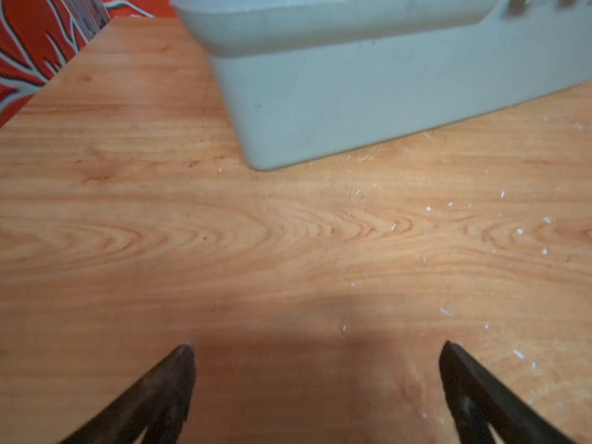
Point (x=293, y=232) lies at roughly 174 millimeters from the camera.
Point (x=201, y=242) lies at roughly 173 millimeters from the camera.
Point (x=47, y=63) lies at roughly 349 millimeters from the camera.
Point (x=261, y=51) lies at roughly 118 millimeters from the camera.
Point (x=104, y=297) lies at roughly 156 millimeters from the camera.
